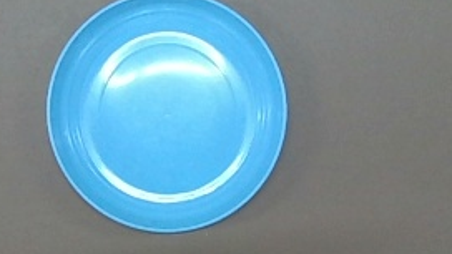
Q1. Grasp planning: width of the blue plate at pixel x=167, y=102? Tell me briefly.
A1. The blue plate at pixel x=167, y=102 is roughly 19.7cm across.

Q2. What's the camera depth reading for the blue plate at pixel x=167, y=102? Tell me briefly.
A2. The estimated depth of the blue plate at pixel x=167, y=102 from the camera is 54.6cm.

